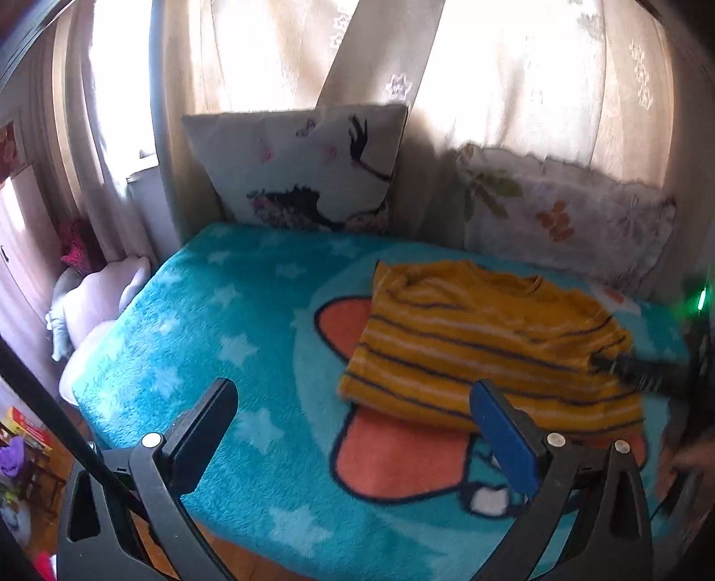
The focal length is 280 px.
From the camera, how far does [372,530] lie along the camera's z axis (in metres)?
0.176

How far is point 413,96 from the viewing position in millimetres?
326

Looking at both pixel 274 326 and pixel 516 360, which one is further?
pixel 274 326

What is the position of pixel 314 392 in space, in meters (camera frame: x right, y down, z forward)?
(-0.044, 0.101, 0.283)

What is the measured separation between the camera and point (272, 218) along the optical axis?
0.476 metres

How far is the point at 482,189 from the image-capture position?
1.249ft

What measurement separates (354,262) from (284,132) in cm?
23.1

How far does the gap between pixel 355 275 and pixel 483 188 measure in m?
0.251

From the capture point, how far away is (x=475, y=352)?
266 millimetres

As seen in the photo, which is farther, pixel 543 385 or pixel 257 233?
pixel 257 233

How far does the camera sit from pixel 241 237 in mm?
511

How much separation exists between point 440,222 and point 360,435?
40.1 centimetres

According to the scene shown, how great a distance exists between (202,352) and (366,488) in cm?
26.1

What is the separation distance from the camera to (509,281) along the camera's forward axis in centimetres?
38.8

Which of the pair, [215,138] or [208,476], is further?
[215,138]

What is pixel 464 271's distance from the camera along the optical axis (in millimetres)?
398

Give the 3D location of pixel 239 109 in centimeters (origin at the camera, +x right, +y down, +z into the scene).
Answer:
(-21.7, -35.5, 38.9)

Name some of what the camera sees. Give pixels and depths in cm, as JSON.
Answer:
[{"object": "turquoise star blanket", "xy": [215, 321], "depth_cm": 35.9}, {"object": "folded yellow striped sweater", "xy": [483, 349], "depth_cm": 26.5}, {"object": "bird-print pillow", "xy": [309, 178], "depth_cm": 37.5}]
